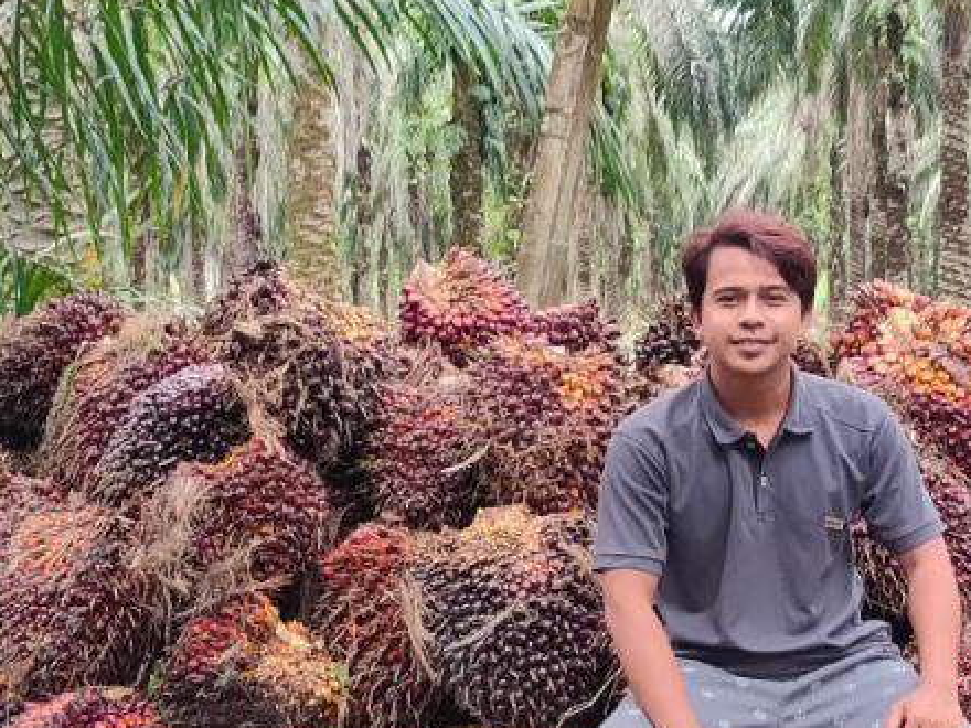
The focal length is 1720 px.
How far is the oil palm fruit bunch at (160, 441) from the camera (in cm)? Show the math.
Edge pixels: (92, 474), (248, 406)
Physical size ≈ 34.9 cm
Size in pixels = √((248 − 92)² + (474 − 406)²) = 170 px
Depth = focal length × physical size / size in pixels = 1720 × 34.9 / 170 = 353.1 cm
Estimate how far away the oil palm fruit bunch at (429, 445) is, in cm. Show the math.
Edge pixels: (422, 383), (422, 529)
Physical size ≈ 29.8 cm
Size in pixels = 529 − 383 = 146 px
Depth = focal length × physical size / size in pixels = 1720 × 29.8 / 146 = 351.1 cm
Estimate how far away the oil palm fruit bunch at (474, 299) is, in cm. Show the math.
Edge pixels: (398, 309), (533, 310)
Physical size ≈ 31.4 cm
Size in pixels = √((533 − 398)² + (310 − 309)²) = 135 px
Depth = focal length × physical size / size in pixels = 1720 × 31.4 / 135 = 400.1 cm
